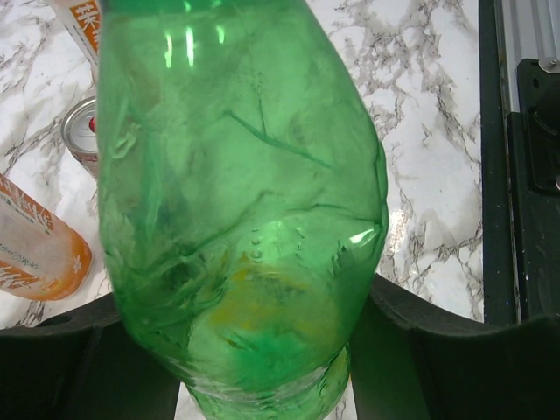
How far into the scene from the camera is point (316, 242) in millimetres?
81

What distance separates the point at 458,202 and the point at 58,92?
480 mm

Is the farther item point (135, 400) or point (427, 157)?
point (427, 157)

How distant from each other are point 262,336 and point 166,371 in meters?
0.04

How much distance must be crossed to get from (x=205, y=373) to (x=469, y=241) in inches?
12.26

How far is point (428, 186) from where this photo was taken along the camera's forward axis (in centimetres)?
35.3

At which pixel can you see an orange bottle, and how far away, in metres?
[39, 254], 0.248 metres

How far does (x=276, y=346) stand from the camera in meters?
0.09

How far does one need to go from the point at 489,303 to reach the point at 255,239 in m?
0.30

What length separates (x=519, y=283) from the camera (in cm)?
31.4

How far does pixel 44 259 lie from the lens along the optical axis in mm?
252

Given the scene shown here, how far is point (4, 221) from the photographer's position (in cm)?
21.5

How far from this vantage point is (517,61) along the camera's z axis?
0.44 meters

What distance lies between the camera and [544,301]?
302 mm

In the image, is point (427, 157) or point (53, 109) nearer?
point (427, 157)

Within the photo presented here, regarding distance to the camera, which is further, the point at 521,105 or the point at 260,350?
the point at 521,105

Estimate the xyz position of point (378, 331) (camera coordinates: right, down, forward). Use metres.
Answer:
(0.024, 0.029, 0.085)

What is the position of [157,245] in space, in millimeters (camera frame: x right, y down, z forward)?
(-28, 7, 77)
